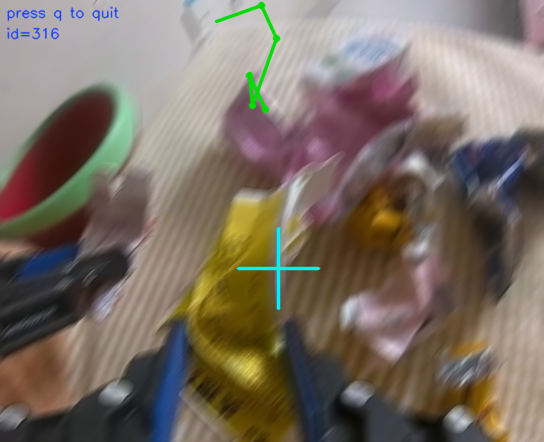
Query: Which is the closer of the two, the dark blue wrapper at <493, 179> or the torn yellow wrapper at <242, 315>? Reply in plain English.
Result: When the dark blue wrapper at <493, 179> and the torn yellow wrapper at <242, 315> are compared by distance to the camera, the closer is the torn yellow wrapper.
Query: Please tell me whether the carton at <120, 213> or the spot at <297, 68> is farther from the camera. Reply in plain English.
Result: In this photo, of the carton at <120, 213> and the spot at <297, 68>, the more distant one is the spot at <297, 68>.
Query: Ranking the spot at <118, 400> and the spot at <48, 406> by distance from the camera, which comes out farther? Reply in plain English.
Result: Between the spot at <118, 400> and the spot at <48, 406>, the object deeper in the scene is the spot at <48, 406>.
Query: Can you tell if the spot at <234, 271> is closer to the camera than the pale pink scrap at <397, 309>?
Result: yep
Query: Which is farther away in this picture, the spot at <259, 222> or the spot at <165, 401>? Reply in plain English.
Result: Checking the spot at <259, 222> against the spot at <165, 401>, the farther from the camera turns out to be the spot at <259, 222>.
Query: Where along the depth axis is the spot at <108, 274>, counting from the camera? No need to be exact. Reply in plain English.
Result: From the viewpoint of this photo, the spot at <108, 274> is 197 millimetres away.
